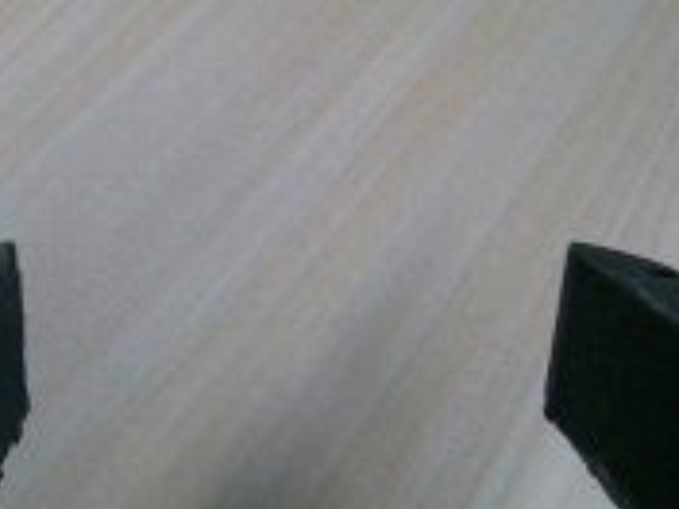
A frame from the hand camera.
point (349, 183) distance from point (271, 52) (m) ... 0.035
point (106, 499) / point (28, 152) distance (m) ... 0.070
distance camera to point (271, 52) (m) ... 0.181
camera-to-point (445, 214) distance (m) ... 0.171
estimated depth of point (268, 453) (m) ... 0.144
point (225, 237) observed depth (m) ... 0.160
